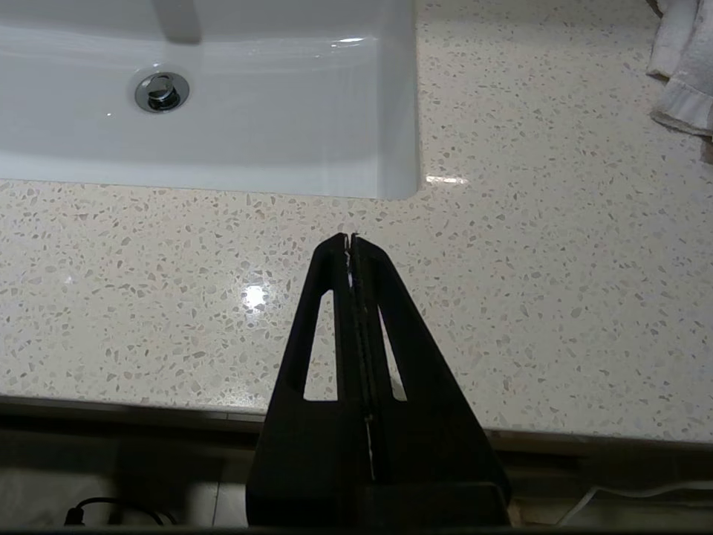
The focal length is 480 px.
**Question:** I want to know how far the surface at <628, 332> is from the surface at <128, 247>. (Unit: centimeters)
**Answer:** Roughly 27cm

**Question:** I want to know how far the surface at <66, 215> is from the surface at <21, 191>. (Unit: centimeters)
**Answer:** Roughly 4cm

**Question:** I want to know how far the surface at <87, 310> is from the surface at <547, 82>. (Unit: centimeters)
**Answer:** Roughly 32cm

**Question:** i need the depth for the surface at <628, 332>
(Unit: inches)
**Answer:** Roughly 10in

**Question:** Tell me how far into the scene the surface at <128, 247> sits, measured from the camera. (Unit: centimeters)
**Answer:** Roughly 26cm

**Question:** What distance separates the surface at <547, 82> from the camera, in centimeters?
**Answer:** Roughly 33cm

